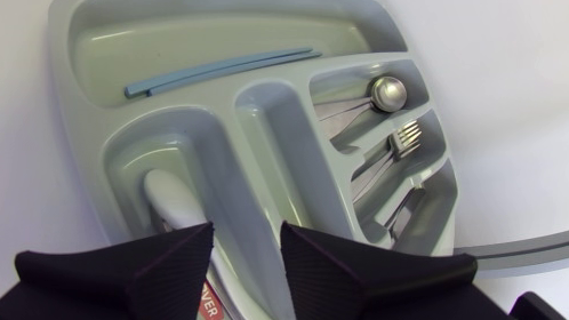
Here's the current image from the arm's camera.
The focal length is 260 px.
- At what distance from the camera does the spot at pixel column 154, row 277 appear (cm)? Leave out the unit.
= 5
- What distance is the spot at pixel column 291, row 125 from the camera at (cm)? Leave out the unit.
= 15
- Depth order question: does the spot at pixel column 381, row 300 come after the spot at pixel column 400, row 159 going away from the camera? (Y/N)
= N
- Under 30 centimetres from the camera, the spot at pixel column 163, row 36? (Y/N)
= Y
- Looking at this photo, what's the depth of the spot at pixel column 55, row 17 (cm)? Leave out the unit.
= 8
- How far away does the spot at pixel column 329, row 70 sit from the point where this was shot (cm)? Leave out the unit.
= 17
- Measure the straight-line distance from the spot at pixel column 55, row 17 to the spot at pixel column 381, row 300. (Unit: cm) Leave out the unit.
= 17
